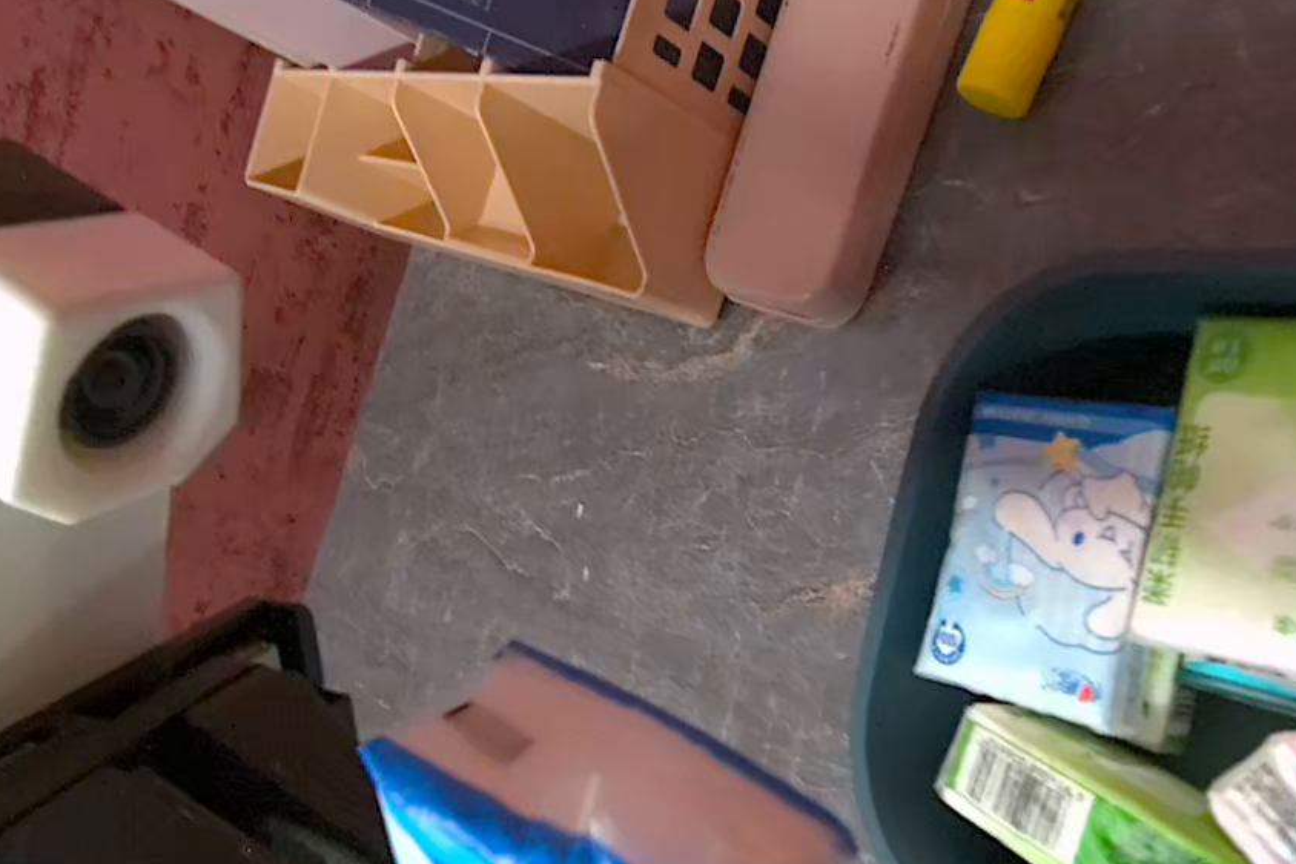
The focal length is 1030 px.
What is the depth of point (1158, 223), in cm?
31.5
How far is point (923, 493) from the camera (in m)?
0.280
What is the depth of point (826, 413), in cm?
39.1
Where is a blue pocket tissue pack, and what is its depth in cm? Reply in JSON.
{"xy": [1057, 461], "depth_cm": 25.8}
